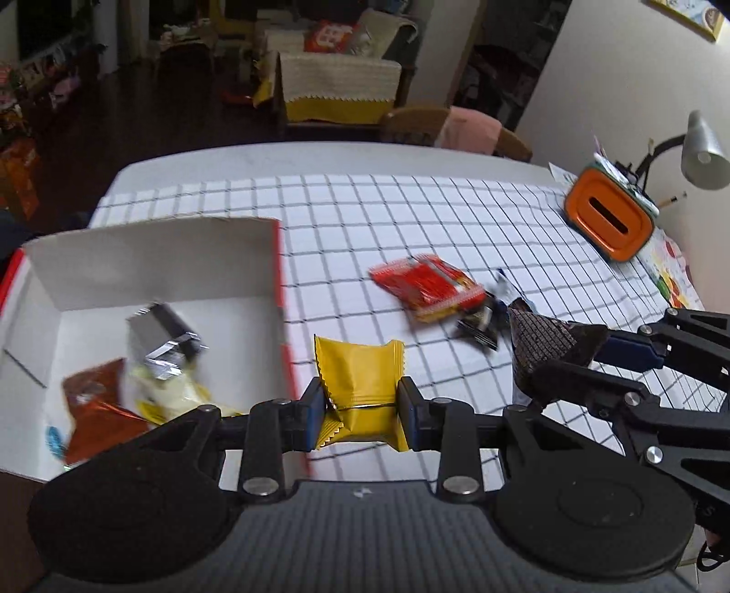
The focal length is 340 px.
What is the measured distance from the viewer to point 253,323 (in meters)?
0.332

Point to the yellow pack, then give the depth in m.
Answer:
(358, 388), 0.143 m

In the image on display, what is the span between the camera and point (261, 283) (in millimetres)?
335

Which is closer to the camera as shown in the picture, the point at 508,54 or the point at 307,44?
the point at 307,44

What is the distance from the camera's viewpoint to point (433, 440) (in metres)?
0.101

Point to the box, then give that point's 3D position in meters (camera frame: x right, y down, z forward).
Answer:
(151, 269), at (-0.203, -0.034, 0.285)

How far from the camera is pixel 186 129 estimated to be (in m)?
1.824

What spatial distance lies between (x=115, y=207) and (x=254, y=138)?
1.706m

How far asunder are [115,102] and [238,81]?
3.950ft

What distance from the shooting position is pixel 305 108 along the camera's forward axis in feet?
5.644

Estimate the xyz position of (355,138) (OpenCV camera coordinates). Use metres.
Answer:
(-0.039, -1.037, 1.957)

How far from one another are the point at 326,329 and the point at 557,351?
0.806ft

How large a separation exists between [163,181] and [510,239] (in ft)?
1.828

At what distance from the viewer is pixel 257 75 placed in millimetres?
2076

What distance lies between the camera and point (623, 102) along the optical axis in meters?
0.697

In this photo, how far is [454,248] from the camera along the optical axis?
0.464m

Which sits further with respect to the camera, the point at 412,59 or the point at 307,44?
the point at 307,44

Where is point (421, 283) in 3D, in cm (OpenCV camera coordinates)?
(6.4, -2.3, 36.3)

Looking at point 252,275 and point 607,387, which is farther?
point 252,275
